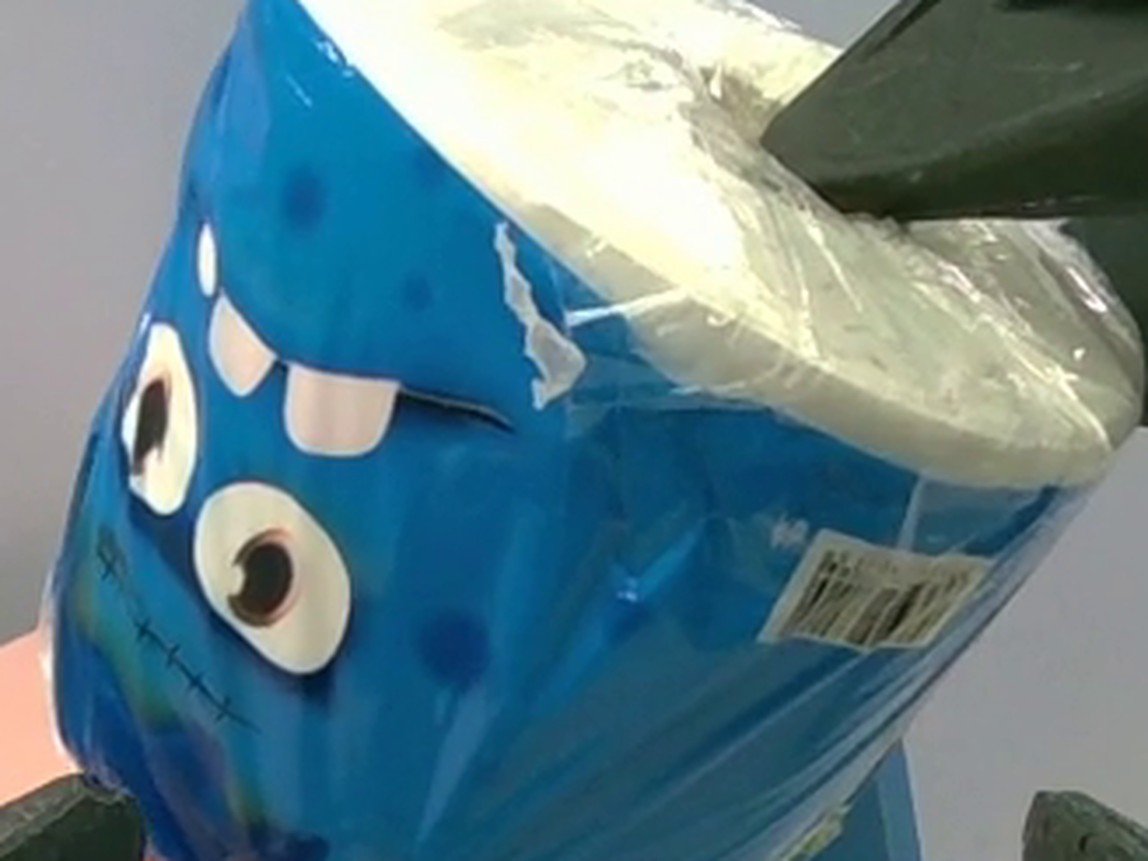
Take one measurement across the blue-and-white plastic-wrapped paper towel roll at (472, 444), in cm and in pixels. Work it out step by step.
True size ≈ 9.4 cm
Edge pixels: (166, 257), (909, 713)
Size in pixels = sqrt((909 - 166)^2 + (713 - 257)^2) = 872 px
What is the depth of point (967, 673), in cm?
62.4
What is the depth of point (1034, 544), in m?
0.16
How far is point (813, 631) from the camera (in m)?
0.15
